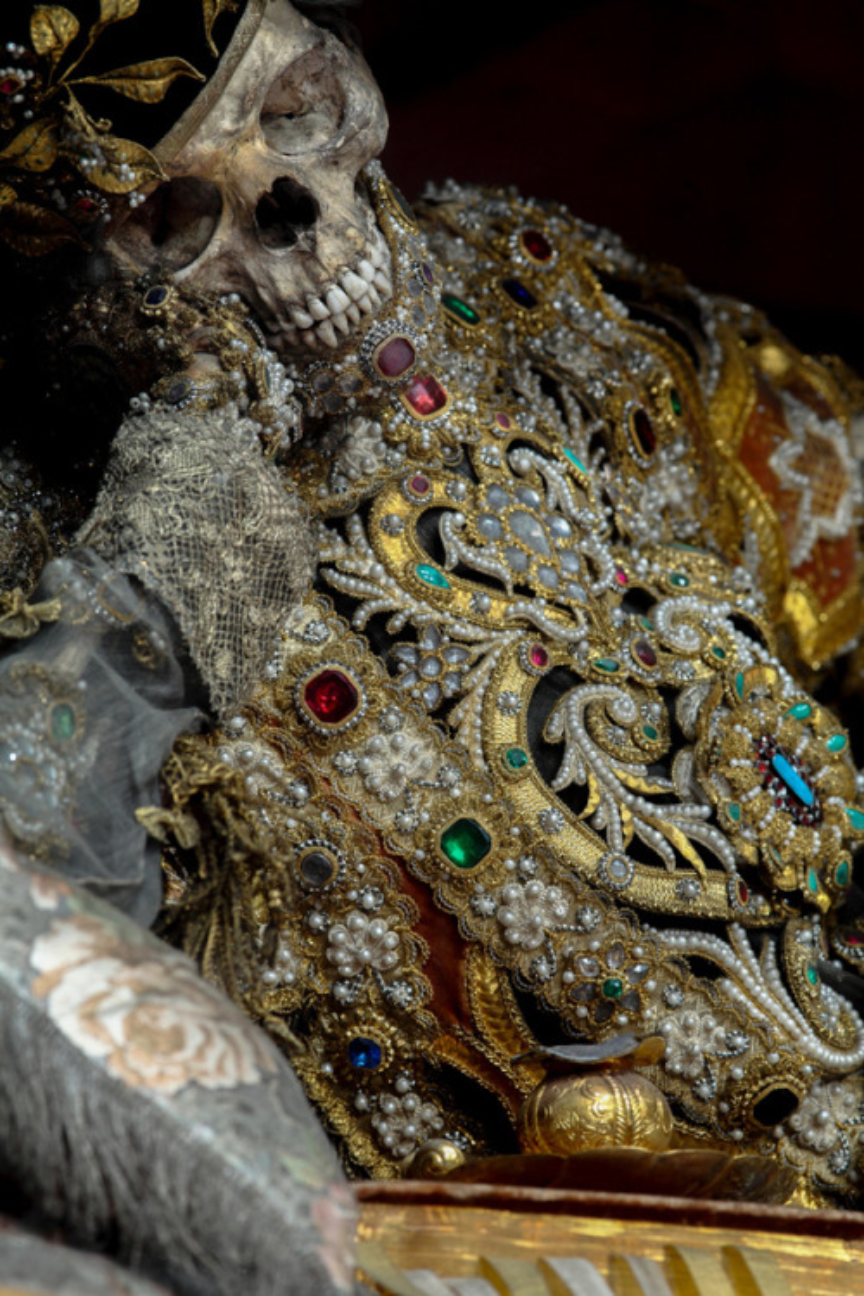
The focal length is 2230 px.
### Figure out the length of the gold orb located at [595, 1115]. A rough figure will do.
In the real world, the longest dimension of the gold orb located at [595, 1115] is about 7cm.

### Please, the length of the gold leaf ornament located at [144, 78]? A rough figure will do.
The longest side of the gold leaf ornament located at [144, 78] is approximately 5cm.

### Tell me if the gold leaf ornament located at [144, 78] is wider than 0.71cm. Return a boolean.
true

